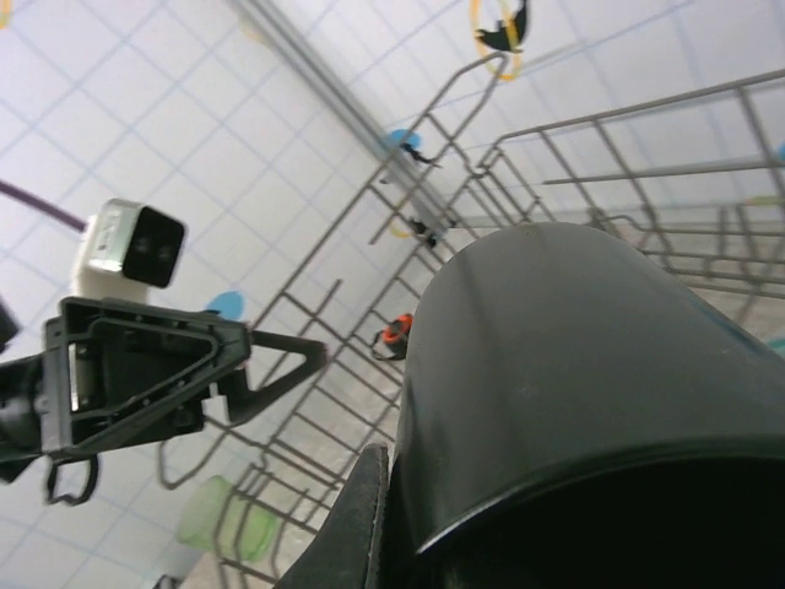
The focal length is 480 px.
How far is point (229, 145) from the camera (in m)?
0.701
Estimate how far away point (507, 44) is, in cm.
48.8
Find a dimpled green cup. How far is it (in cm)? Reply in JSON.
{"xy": [200, 515], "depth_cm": 57.4}
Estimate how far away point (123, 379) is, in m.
0.207
